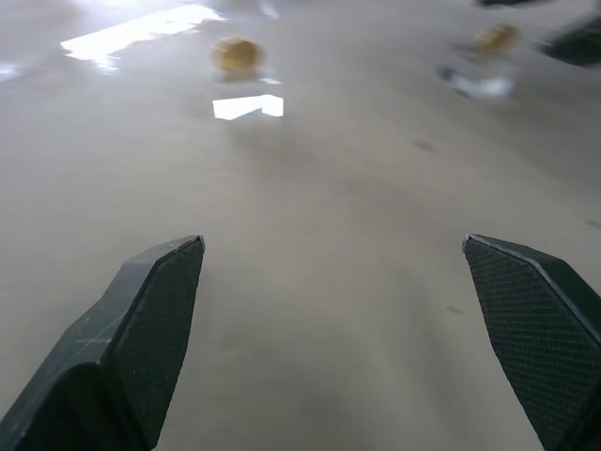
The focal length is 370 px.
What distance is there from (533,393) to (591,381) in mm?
16

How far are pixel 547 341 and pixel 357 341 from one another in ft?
0.156

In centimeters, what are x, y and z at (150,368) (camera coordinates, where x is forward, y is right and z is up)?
(6.7, -2.8, -2.6)

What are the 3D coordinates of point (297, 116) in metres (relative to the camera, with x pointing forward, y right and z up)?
(0.203, -0.002, 0.062)

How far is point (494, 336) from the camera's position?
87mm

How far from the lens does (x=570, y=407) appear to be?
6.3 cm

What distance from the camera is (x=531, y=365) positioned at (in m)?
0.073

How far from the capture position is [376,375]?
9.6 cm

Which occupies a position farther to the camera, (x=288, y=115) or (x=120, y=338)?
(x=288, y=115)

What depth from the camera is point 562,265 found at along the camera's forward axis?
0.073m

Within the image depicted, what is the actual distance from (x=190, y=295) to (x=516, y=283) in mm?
74

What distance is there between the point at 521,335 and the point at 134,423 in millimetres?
77

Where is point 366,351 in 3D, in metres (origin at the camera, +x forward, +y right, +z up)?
(0.101, 0.018, -0.034)

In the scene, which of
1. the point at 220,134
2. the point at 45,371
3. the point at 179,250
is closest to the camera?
the point at 45,371

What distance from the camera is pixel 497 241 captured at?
9.2 cm

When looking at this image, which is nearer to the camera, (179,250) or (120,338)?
(120,338)

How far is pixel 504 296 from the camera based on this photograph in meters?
0.084

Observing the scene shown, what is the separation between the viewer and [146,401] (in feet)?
0.214

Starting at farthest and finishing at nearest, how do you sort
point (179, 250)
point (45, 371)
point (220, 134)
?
point (220, 134)
point (179, 250)
point (45, 371)

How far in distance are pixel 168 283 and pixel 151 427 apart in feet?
0.088

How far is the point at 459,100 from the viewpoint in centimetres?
22.2

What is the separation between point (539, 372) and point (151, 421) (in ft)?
0.243

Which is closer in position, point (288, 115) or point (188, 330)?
point (188, 330)
